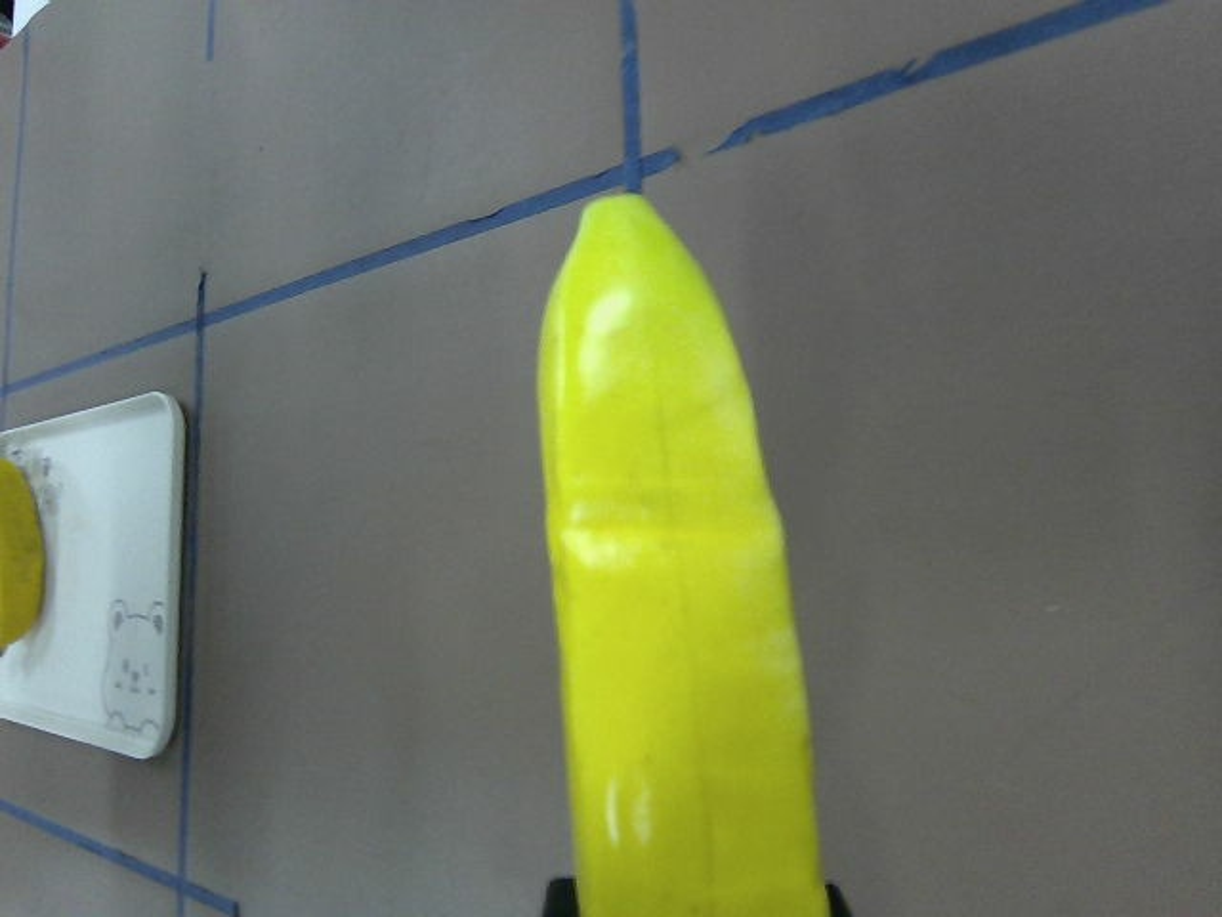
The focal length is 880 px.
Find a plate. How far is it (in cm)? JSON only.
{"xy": [107, 572], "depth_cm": 71.2}
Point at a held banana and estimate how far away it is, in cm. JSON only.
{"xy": [671, 612], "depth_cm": 12.1}
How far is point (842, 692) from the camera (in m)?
0.330
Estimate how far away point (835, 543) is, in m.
0.336
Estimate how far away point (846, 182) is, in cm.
34.4
